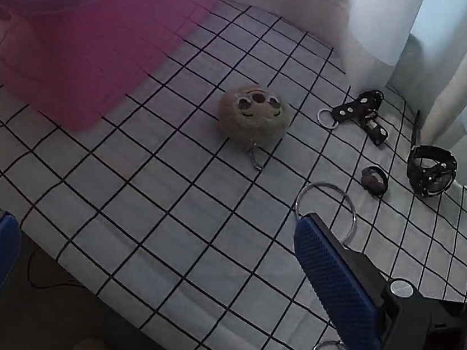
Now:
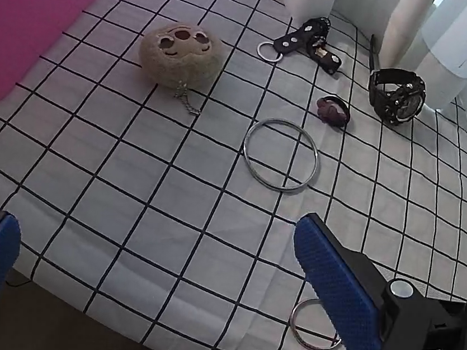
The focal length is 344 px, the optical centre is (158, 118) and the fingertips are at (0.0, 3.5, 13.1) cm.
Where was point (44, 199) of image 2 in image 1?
[120, 227]
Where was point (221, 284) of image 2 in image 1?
[260, 318]
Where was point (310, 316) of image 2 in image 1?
out of view
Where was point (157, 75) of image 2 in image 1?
[232, 132]
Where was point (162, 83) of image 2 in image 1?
[234, 138]
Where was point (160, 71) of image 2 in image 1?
[236, 129]
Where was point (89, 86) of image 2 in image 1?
[169, 131]
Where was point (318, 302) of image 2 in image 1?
[335, 343]
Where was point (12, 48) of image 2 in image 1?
[103, 84]
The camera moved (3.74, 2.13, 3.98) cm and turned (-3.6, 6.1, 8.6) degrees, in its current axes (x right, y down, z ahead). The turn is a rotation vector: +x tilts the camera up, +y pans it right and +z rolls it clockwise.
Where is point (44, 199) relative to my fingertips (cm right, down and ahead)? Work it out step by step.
Same point in image 1: (120, 227)
Lens distortion: too large to triangulate
Depth by eye ≈ 25.1 cm
Right of the camera ≈ -8.8 cm
Down from the camera ≈ 6.3 cm
Offset = (right, down, depth) - fingertips = (-8.8, 6.3, 25.1) - (0.0, 3.5, 13.1) = (-8.8, 2.8, 12.0) cm
Is that point where the fingertips would close? no
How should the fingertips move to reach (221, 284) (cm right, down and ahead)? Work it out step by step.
Same point in image 1: (260, 318)
Lens distortion: too large to triangulate
Depth by eye ≈ 22.7 cm
Right of the camera ≈ 4.6 cm
Down from the camera ≈ 12.1 cm
Offset = (right, down, depth) - fingertips = (4.6, 12.1, 22.7) - (0.0, 3.5, 13.1) = (4.6, 8.6, 9.6) cm
Is that point where the fingertips would close? no
